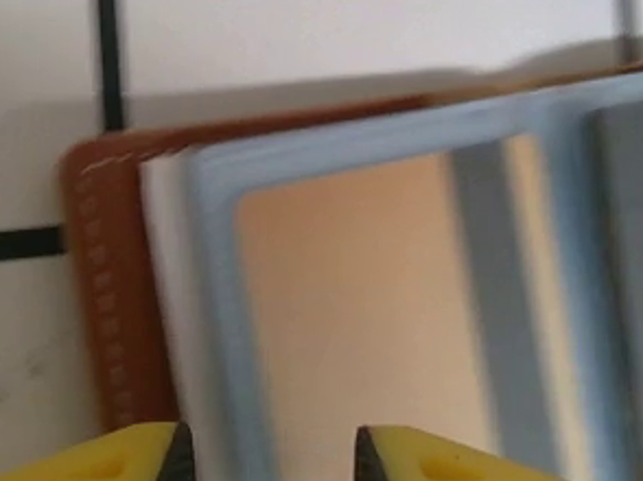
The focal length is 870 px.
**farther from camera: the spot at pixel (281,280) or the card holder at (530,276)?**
The card holder at (530,276).

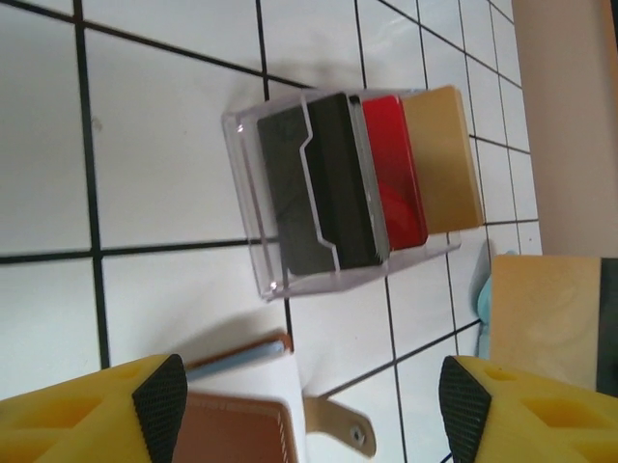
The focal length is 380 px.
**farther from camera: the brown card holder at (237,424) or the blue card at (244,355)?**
The blue card.

